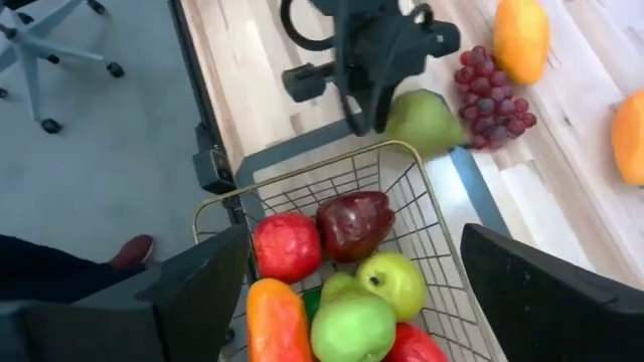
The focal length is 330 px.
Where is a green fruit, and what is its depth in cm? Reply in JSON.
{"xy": [424, 125], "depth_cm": 35.2}
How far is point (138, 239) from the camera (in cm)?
118.4
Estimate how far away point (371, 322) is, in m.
0.269
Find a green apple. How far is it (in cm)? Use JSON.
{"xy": [387, 276], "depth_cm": 32.4}
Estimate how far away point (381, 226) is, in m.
0.348
